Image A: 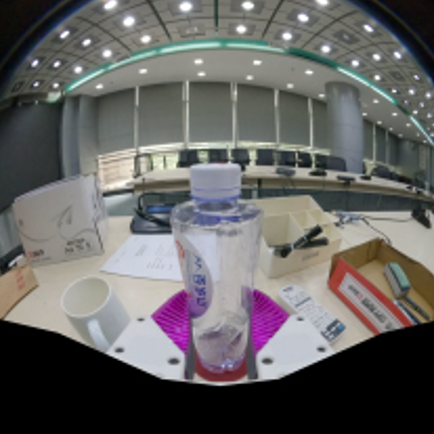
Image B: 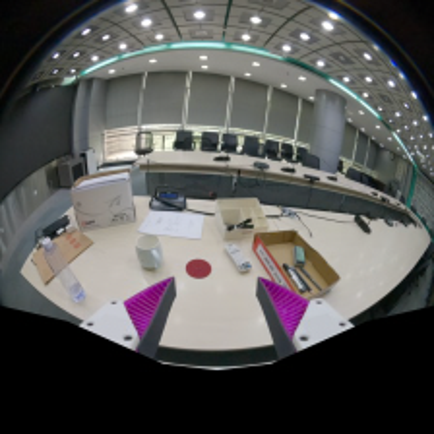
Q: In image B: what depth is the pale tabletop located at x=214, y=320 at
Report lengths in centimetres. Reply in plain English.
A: From where the picture was taken, the pale tabletop located at x=214, y=320 is about 41 centimeters away.
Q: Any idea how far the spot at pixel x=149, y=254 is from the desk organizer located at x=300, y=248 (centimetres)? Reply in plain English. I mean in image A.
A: Going straight from the spot at pixel x=149, y=254 to the desk organizer located at x=300, y=248 covers 36 centimeters.
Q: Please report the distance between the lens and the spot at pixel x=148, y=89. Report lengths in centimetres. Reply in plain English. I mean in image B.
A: The distance between the lens and the spot at pixel x=148, y=89 is 370 centimeters.
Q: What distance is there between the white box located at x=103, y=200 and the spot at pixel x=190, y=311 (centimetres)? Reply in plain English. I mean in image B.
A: The estimated distance from the spot at pixel x=190, y=311 to the white box located at x=103, y=200 is 59 centimeters.
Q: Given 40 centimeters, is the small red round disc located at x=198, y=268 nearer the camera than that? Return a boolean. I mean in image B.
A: False
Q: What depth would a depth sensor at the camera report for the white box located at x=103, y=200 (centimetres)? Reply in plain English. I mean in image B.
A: The depth of the white box located at x=103, y=200 is 63 centimeters.
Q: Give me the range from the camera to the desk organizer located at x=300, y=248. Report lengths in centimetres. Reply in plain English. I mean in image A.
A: In camera coordinates, the desk organizer located at x=300, y=248 has a depth of 34 centimeters.
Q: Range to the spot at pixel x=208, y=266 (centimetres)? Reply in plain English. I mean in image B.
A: The distance between the lens and the spot at pixel x=208, y=266 is 59 centimeters.
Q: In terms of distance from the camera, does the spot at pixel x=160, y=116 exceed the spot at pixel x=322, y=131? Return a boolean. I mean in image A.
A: False
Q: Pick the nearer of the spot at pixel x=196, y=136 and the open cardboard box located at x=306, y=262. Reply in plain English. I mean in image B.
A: For the spot at pixel x=196, y=136 versus the open cardboard box located at x=306, y=262, closer to the camera is the open cardboard box located at x=306, y=262.
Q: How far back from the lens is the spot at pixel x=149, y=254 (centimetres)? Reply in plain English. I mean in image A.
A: From the lens, the spot at pixel x=149, y=254 is about 44 centimeters away.
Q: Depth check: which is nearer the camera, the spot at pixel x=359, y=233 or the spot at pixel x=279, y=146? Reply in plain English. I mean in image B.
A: The spot at pixel x=359, y=233 and the spot at pixel x=279, y=146 differ in depth, and the closer of them is the spot at pixel x=359, y=233.
